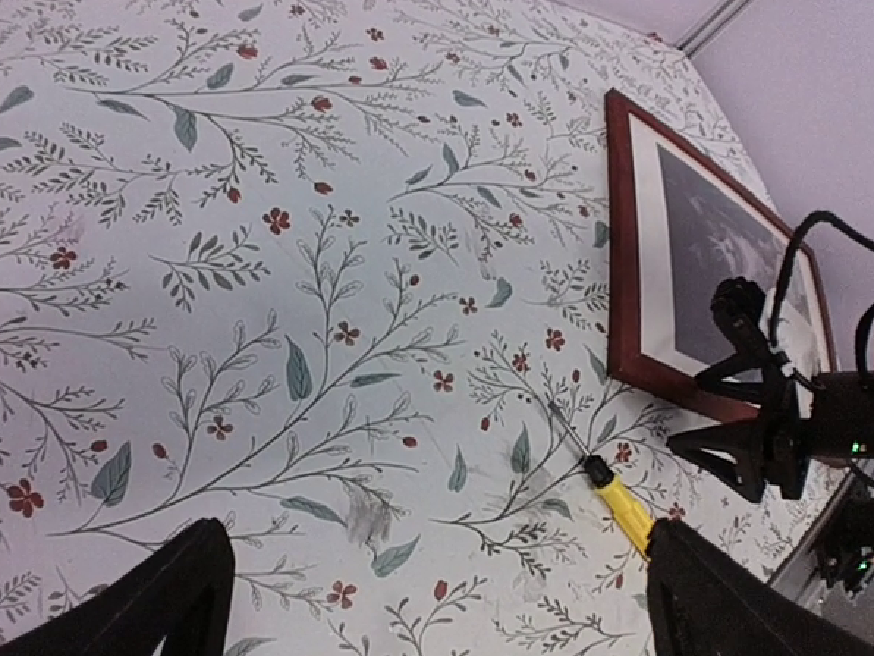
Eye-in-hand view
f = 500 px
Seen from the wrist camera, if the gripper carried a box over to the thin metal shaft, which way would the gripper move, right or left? Right.
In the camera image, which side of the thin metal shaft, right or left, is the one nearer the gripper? Left.
